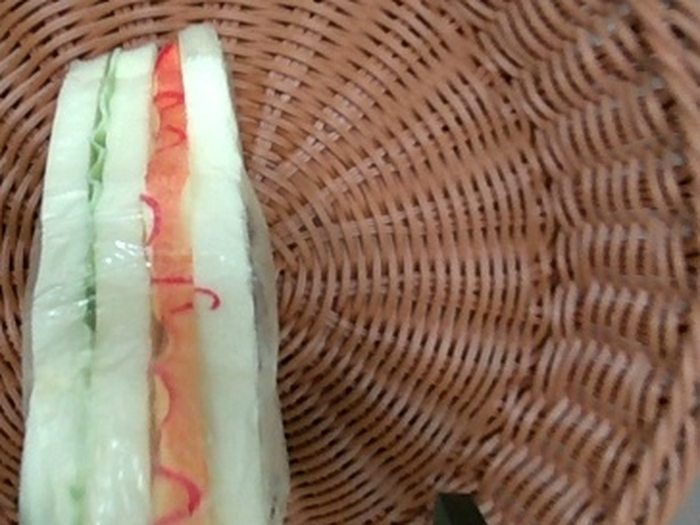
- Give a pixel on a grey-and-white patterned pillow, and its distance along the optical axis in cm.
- not in view
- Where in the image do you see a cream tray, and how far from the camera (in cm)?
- no cream tray in view
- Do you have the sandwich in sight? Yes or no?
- yes
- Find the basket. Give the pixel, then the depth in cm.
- [502, 141], 24.2 centimetres
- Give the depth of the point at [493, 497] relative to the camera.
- approximately 25.1 centimetres
